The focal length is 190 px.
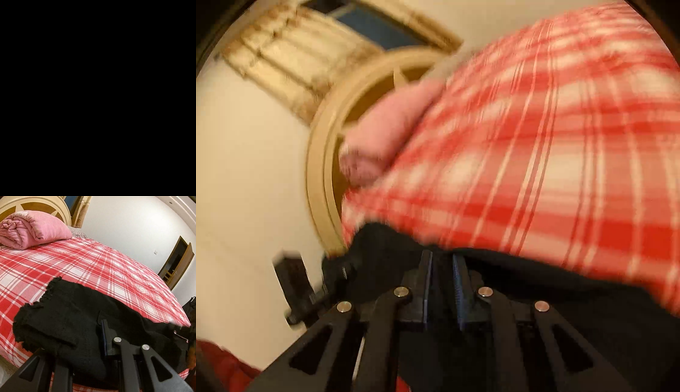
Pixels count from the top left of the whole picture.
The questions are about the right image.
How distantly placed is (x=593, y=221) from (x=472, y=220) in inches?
5.25

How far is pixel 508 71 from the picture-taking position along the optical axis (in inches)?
14.37

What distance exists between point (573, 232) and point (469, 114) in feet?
1.174

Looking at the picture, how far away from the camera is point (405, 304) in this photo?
7.0 cm

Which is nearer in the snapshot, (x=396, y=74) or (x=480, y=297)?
(x=480, y=297)

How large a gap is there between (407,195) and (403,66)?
50.13 inches

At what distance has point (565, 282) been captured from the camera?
86mm

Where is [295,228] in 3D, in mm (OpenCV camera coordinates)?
(-891, 127, 890)

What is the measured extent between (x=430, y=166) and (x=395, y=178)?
0.182m

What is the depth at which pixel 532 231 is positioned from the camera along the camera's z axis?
153 millimetres

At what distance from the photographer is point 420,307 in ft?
0.223

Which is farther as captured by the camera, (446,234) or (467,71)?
(467,71)

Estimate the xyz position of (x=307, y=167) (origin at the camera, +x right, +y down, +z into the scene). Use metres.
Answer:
(-0.776, -0.238, 0.874)

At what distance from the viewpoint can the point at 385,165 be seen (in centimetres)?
65.8

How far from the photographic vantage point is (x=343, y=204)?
2.979 feet

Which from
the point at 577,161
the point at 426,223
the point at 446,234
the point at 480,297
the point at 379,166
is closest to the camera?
the point at 480,297

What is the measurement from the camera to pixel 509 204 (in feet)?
0.607
